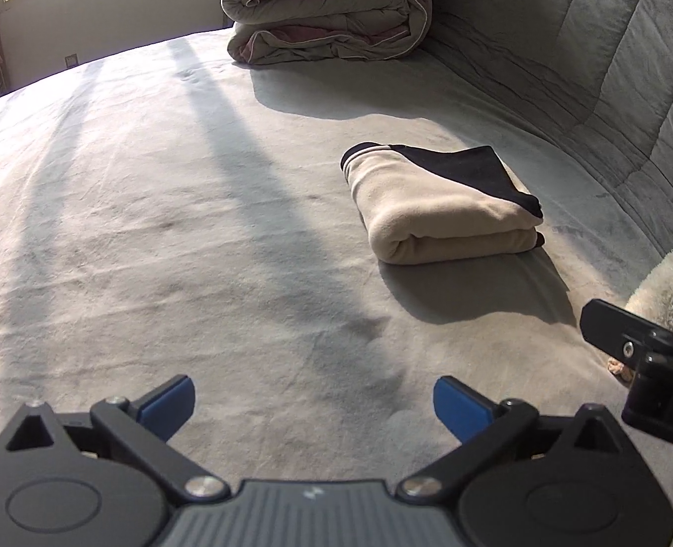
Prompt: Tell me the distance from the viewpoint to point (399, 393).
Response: About 28.2 cm.

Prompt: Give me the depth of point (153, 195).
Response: About 43.3 cm.

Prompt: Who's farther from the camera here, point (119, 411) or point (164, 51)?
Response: Point (164, 51).

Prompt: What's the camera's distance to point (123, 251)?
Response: About 36.8 cm.

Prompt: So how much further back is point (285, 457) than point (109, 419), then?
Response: About 16.6 cm.

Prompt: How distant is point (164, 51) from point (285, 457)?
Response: About 120.5 cm.

